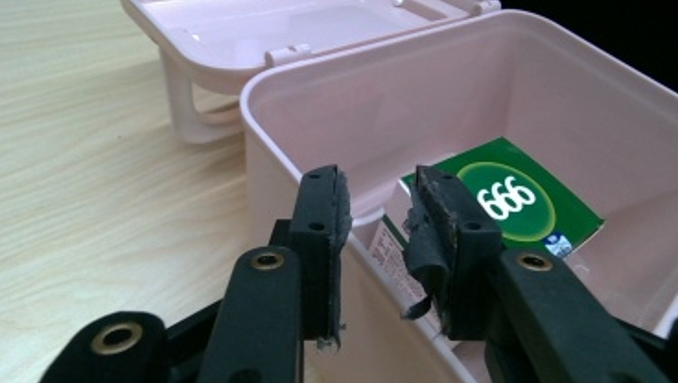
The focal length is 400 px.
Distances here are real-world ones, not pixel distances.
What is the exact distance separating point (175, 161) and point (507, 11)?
0.811 ft

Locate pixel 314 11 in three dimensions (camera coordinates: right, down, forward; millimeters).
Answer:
(-19, -138, 304)

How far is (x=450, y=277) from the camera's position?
8.0 centimetres

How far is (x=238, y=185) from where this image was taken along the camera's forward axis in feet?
0.934

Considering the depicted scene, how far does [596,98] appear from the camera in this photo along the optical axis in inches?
9.50

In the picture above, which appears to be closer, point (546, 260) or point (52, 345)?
point (546, 260)

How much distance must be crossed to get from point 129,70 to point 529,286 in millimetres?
371

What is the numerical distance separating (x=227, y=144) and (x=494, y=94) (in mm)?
202

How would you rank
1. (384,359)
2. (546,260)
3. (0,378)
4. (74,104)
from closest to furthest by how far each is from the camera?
(546,260) → (384,359) → (0,378) → (74,104)

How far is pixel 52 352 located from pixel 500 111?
0.309 m

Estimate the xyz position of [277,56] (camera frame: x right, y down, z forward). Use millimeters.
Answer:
(-26, -58, 170)

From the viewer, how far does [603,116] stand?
242 millimetres

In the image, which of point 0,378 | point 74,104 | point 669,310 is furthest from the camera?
point 74,104

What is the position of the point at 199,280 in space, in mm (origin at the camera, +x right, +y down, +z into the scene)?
(-81, 52, 235)

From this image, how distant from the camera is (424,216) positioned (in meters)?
0.096

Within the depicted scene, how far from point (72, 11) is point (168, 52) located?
278mm

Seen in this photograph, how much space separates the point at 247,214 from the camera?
0.270 metres

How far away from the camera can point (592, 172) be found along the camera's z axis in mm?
259

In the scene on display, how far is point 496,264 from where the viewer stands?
7.4 centimetres

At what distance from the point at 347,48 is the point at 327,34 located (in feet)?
0.310

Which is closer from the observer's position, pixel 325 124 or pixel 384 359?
pixel 384 359

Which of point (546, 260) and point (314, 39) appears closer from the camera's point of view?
point (546, 260)

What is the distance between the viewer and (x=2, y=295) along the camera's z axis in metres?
0.213
